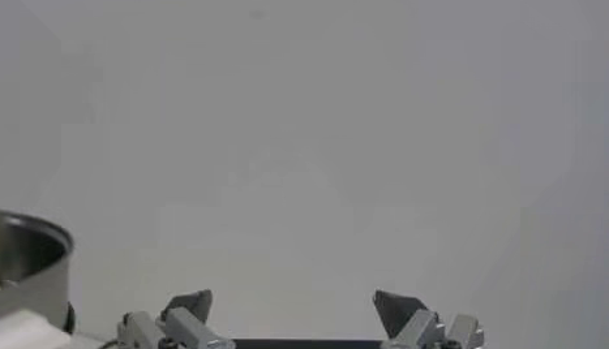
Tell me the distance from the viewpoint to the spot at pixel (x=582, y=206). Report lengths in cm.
approx. 44.7 centimeters

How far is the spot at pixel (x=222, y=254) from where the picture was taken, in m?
approx. 0.551 meters

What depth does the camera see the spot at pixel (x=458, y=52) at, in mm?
approx. 466 millimeters

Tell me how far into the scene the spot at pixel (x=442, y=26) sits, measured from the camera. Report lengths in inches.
approx. 18.4 inches

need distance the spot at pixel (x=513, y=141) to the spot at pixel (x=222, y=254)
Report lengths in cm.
approx. 35.9 centimeters

